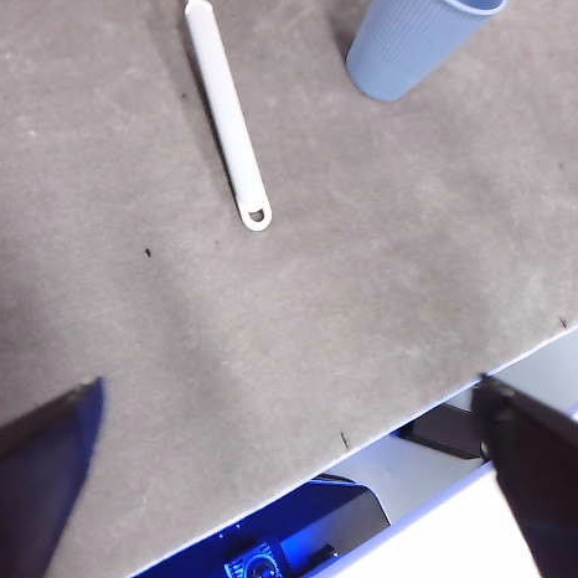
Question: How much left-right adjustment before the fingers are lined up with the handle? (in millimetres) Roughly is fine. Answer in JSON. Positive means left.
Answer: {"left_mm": 56}

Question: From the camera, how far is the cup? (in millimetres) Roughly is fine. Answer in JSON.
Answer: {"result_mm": 384}

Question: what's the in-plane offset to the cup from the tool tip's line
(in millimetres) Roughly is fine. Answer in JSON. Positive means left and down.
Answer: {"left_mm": -83, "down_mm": -101}

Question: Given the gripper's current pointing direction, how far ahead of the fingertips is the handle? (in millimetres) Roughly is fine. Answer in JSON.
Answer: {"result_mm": 303}

